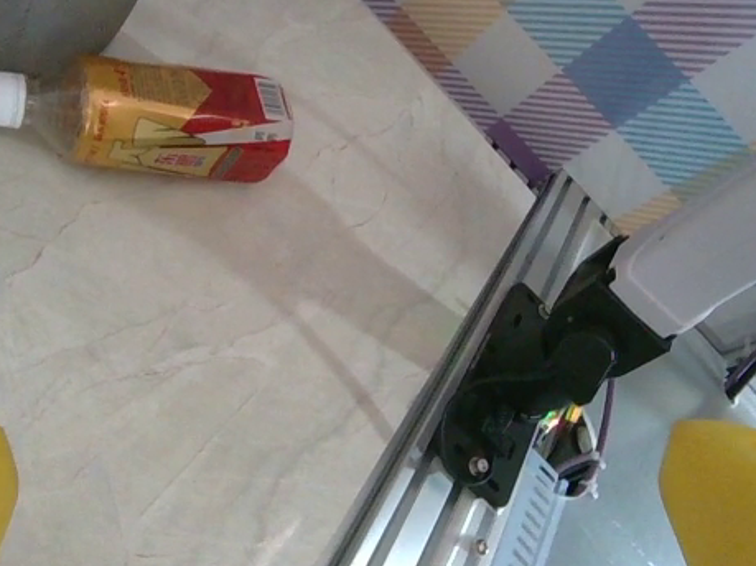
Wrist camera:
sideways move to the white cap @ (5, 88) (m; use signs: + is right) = -0.177
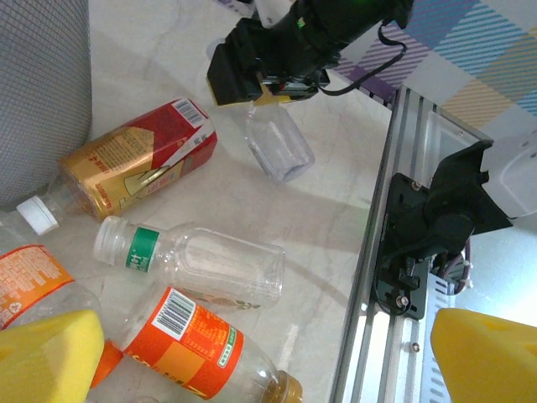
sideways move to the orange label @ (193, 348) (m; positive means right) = -0.052
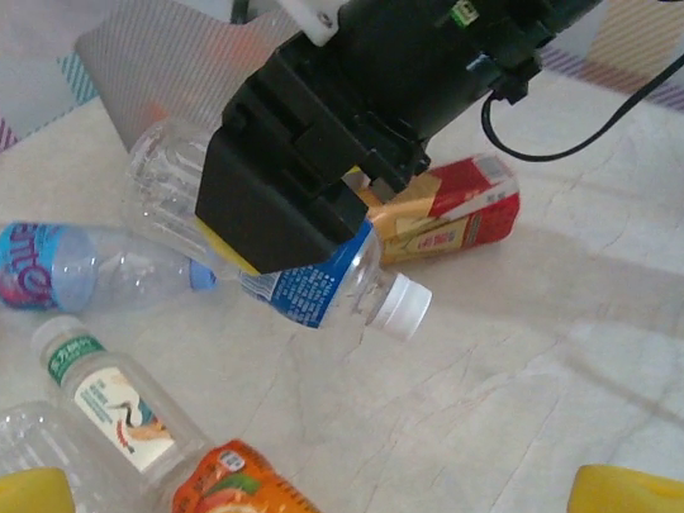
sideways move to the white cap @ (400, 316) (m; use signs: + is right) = 0.041
